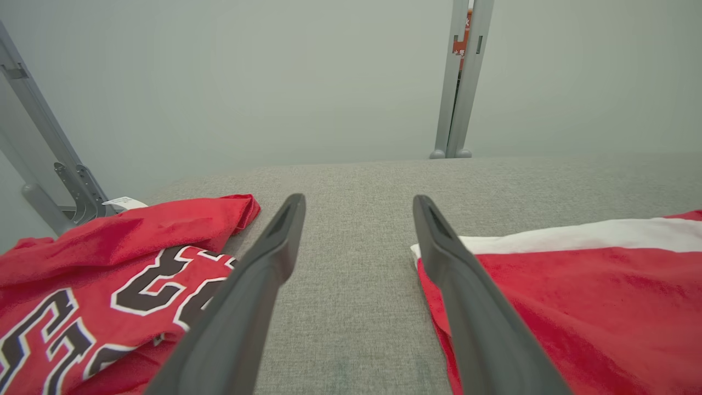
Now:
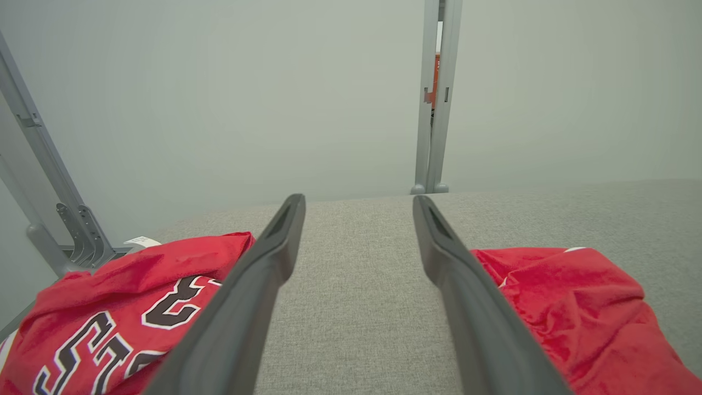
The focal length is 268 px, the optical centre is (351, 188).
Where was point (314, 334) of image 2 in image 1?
[330, 323]
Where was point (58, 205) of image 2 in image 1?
[56, 164]
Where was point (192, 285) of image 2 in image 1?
[177, 257]
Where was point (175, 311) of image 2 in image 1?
[154, 291]
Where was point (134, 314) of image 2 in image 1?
[102, 293]
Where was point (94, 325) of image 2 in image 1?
[51, 306]
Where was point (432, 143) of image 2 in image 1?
[458, 102]
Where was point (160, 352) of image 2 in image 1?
[129, 347]
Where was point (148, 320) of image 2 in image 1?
[119, 302]
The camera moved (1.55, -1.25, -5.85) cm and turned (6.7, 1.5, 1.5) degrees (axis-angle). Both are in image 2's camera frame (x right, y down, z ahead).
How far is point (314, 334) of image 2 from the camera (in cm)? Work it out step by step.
Match in image 1: (330, 323)
Lens distortion: small
Without the rotation = (330, 323) rotated by (-6.7, -1.5, -1.5) degrees = (325, 366)
Shift in y = 366 - 334 = 32 px
Pixels from centre = 366 - 188 = 178 px
Depth = (focal length × move down - pixels from centre × move ahead) / shift = (268 × (-1.25) - 178 × (-5.85)) / 32 = (-335 - (-1041.3)) / 32 = 706.3 / 32 = 22.1 cm
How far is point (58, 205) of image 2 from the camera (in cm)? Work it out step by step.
Match in image 1: (56, 164)
Lens distortion: too large to triangulate
Depth ≈ 75.4 cm
